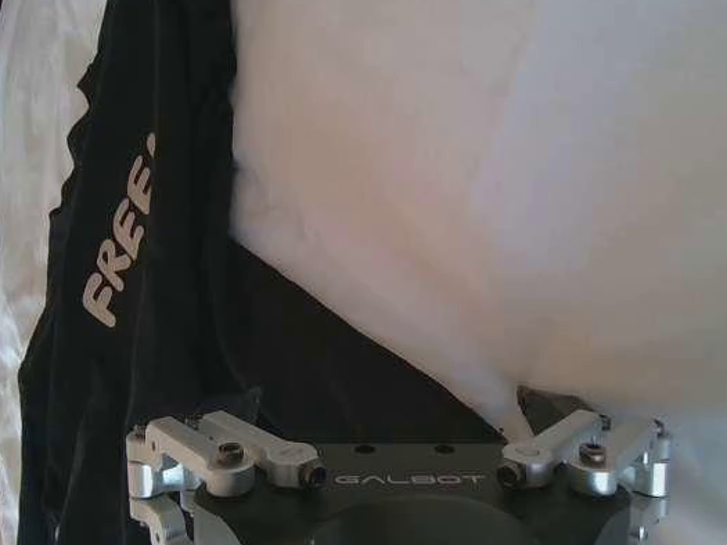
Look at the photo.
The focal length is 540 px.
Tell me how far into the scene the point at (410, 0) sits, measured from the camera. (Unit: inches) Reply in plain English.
8.1 inches, roughly.
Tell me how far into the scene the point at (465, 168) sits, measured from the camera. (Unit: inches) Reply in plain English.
7.1 inches, roughly.
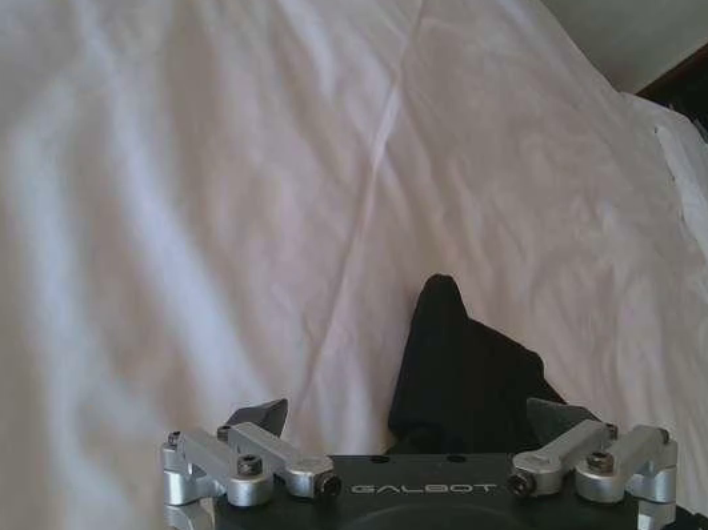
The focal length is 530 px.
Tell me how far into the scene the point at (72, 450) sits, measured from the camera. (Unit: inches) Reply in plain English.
8.8 inches, roughly.
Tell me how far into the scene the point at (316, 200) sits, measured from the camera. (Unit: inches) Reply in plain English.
15.0 inches, roughly.
